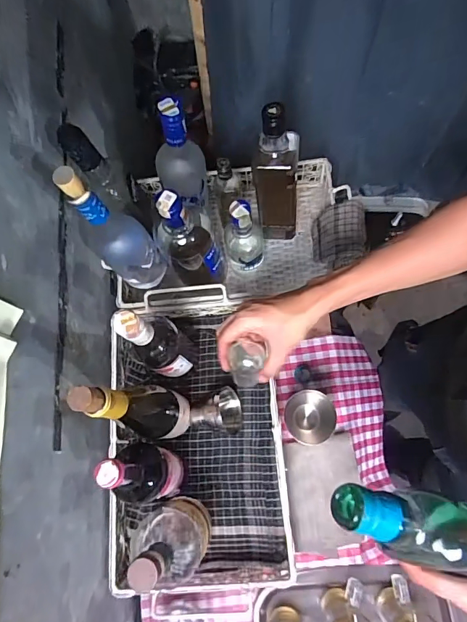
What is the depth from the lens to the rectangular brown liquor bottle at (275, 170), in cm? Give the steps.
Opposite edges: (277, 102), (271, 239)
Actual span across the view ≈ 19.9 cm
Span in the image = sqrt((277 - 271)^2 + (239 - 102)^2) = 137 px
Focal length ≈ 410 px
Depth = focal length * actual span / span in the image = 410 * 19.9 / 137 = 59.6 cm
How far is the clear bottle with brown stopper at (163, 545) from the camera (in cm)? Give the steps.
Opposite edges: (170, 499), (170, 587)
Actual span across the view ≈ 11.4 cm
Span in the image = 587 - 499 = 88 px
Depth = focal length * actual span / span in the image = 410 * 11.4 / 88 = 53.1 cm
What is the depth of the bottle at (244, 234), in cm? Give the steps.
Opposite edges: (240, 199), (247, 269)
Actual span across the view ≈ 11.3 cm
Span in the image = sqrt((247 - 240)^2 + (269 - 199)^2) = 70 px
Depth = focal length * actual span / span in the image = 410 * 11.3 / 70 = 66.2 cm
